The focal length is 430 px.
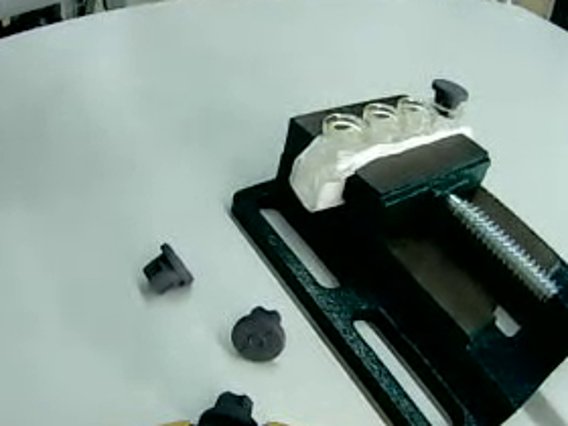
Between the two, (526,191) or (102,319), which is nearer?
(102,319)

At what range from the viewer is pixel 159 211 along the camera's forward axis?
0.639ft

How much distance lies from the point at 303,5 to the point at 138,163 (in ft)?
1.216

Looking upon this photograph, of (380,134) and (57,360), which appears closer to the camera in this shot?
(57,360)

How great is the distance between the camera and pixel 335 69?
13.45 inches

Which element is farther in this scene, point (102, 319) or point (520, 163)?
point (520, 163)

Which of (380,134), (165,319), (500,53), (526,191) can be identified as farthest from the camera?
(500,53)

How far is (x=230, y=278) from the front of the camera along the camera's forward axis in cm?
17.1

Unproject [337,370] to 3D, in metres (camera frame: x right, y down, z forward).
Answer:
(0.020, 0.056, 0.147)

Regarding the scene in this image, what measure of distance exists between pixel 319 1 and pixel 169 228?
44.9 cm

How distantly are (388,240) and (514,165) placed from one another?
0.558 ft

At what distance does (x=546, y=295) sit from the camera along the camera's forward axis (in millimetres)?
137

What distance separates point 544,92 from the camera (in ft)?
1.322

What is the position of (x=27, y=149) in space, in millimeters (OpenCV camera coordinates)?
(-153, -39, 222)

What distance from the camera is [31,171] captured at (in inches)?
8.13

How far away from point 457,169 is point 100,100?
231 mm

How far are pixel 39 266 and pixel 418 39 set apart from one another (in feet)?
1.473

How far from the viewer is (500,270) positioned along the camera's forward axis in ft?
0.507

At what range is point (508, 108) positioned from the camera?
344 millimetres

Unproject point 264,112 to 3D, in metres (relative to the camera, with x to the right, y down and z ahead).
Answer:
(-0.012, -0.066, 0.274)

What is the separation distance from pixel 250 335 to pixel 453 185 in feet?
0.350

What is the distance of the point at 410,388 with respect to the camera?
0.464 feet

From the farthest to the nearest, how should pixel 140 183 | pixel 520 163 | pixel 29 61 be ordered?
1. pixel 29 61
2. pixel 520 163
3. pixel 140 183
